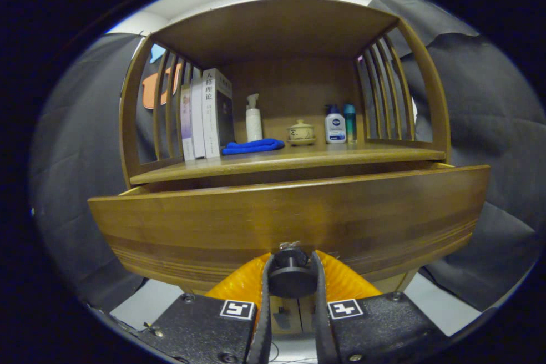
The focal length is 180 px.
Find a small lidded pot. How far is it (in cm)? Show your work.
Pixel: (301, 132)
Edges: (287, 133), (314, 131)
Apparent span = √((314 - 287)² + (133 - 131)²) = 27 px
Actual span ≈ 7.4 cm
Distance = focal length · actual span / apparent span = 180 · 7.4 / 27 = 49.3 cm
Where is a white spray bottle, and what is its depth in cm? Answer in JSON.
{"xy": [253, 119], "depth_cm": 47.4}
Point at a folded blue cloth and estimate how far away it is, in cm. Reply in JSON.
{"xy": [253, 146], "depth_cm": 40.4}
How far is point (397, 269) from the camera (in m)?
0.161
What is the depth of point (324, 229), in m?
0.142
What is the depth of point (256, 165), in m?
0.208
